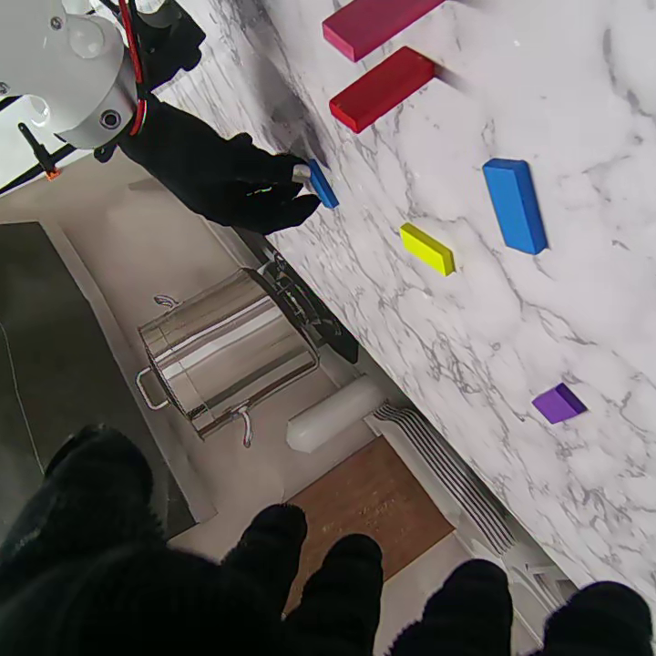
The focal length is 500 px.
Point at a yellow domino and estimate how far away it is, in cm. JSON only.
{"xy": [420, 242], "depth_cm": 32.6}
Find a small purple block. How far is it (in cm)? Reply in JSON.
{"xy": [558, 404], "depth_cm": 30.5}
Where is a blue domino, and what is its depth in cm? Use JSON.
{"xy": [505, 171], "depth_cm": 20.6}
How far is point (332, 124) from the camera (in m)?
0.34
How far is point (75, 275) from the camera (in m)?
1.02
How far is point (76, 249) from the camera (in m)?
1.04
